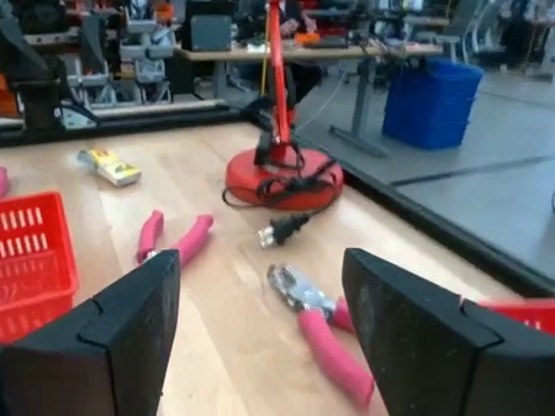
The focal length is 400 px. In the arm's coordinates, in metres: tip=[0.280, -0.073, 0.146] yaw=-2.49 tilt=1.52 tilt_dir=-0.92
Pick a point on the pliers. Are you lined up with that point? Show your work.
Pliers: at (321, 312)
Going straight down, the gripper lands: below the picture
Error right in the picture ~ 0.061 m
Error up in the picture ~ 0.139 m
Picture right, in the arm's axes = (cos(yaw), sin(yaw)) = (cos(-2.49), sin(-2.49)) = (-0.795, -0.606)
Picture up, in the arm's axes = (-sin(yaw), cos(yaw)) = (0.606, -0.795)
Move = error right * picture right + error up * picture up = 0.061 * (-0.795, -0.606) + 0.139 * (0.606, -0.795) = (0.036, -0.147) m
Target = tip + move = (0.280, -0.073) + (0.036, -0.147) = (0.316, -0.220) m
Distance to move = sqrt(0.036**2 + (-0.147)**2) = 0.151 m
Lined up (within 0.02 m)? 0.151 >= 0.02, so no
